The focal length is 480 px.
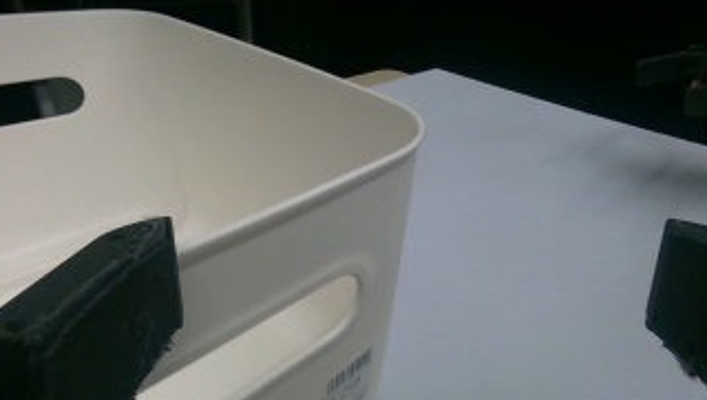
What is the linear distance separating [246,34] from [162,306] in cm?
205.6

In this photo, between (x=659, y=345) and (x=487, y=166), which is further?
(x=487, y=166)

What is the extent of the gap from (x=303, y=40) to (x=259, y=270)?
2.735m

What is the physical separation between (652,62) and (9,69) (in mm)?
524

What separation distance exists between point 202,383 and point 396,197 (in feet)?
0.524

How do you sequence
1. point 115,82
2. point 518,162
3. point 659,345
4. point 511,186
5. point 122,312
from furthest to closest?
point 518,162 > point 511,186 > point 115,82 > point 659,345 > point 122,312

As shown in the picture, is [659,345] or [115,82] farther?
[115,82]

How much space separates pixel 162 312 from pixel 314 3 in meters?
2.743

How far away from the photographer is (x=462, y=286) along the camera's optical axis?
1.064ft

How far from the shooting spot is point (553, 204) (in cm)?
42.5

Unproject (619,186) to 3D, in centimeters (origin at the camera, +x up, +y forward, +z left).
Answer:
(1.3, 46.0, -26.2)

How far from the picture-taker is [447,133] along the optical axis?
0.558 metres

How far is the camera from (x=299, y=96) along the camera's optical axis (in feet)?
0.742

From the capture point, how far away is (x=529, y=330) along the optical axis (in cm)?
28.9

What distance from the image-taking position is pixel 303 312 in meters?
0.275

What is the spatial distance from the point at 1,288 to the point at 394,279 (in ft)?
0.832

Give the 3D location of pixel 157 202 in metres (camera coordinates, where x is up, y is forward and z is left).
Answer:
(-0.002, 0.359, 0.144)

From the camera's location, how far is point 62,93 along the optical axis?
1.851 metres

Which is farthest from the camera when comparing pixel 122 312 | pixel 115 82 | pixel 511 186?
pixel 511 186

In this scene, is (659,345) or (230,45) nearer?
(230,45)

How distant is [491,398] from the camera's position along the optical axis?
24.5cm

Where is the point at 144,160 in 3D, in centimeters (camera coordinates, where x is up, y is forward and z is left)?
(2.8, 34.6, 14.8)

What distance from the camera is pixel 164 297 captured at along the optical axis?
0.265 ft
